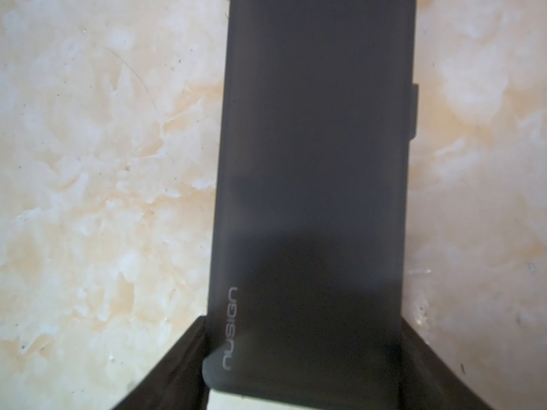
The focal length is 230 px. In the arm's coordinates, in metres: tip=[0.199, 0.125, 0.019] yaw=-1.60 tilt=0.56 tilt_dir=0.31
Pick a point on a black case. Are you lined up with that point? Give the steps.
Black case: pixel (316, 177)
Going straight down, the gripper lands at: (301, 319)
Error right in the image ≈ 0.009 m
Error up in the image ≈ 0.058 m
Image right, in the arm's axes = (cos(yaw), sin(yaw)) = (cos(-1.60), sin(-1.60)) = (-0.029, -1.000)
Image up, in the arm's axes = (-sin(yaw), cos(yaw)) = (1.000, -0.029)
Move = error right · image right + error up · image up = 0.009 · (-0.029, -1.000) + 0.058 · (1.000, -0.029) = (0.058, -0.011) m
Target = tip + move = (0.199, 0.125) + (0.058, -0.011) = (0.257, 0.114) m
Distance to move = √(0.058² + (-0.011)²) = 0.059 m
Lined up (within 0.02 m)? 0.059 ≥ 0.02, so no
